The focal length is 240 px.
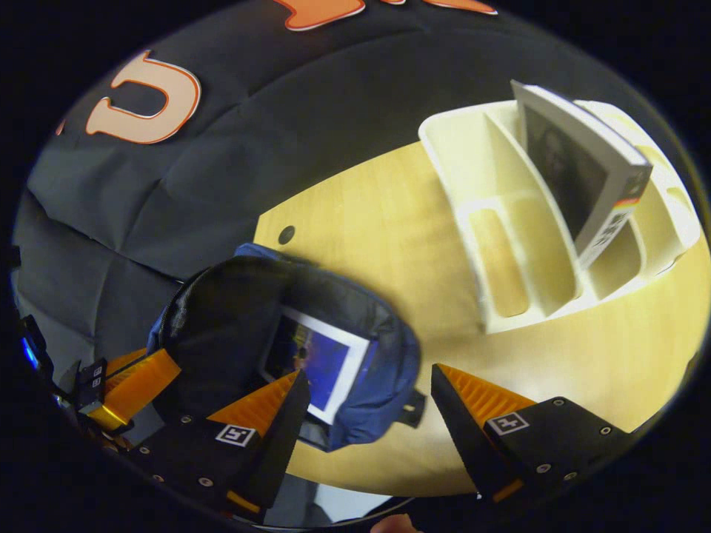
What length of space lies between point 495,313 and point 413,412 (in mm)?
183

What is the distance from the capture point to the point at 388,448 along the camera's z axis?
0.242 m

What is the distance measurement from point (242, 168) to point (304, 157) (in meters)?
0.145

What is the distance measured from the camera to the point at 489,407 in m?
0.075

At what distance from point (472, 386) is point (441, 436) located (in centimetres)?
22.4

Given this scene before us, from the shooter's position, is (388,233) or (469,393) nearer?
(469,393)

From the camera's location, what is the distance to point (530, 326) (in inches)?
9.01

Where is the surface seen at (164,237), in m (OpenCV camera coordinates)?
(-0.550, -0.098, 0.512)

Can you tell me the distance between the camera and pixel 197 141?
0.344 metres

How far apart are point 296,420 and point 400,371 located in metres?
0.197

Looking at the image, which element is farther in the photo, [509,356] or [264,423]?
[509,356]

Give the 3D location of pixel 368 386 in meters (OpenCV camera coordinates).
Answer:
(0.016, 0.174, 0.267)

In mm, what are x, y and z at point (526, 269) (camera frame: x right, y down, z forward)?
(226, 2, 254)

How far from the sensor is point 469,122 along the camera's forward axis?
19.8cm

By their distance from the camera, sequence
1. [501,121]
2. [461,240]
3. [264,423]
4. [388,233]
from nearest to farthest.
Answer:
[264,423]
[501,121]
[461,240]
[388,233]

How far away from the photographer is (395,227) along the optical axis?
40.2 cm

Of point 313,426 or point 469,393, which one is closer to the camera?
point 469,393

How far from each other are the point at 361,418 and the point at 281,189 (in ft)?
1.875

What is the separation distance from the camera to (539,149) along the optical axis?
18.6cm

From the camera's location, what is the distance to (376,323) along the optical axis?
310 millimetres

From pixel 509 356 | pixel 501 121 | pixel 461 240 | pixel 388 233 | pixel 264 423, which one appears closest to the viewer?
pixel 264 423

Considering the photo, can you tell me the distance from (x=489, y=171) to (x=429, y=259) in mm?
177

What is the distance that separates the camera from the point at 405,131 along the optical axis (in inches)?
16.64
